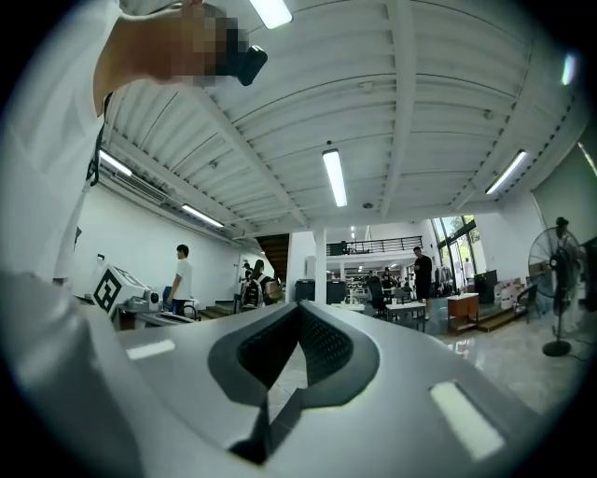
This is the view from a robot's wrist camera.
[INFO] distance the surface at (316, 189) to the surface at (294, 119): 1.4 metres
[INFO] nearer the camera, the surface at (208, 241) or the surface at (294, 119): The surface at (294, 119)
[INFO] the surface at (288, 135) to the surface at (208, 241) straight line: 4.5 metres
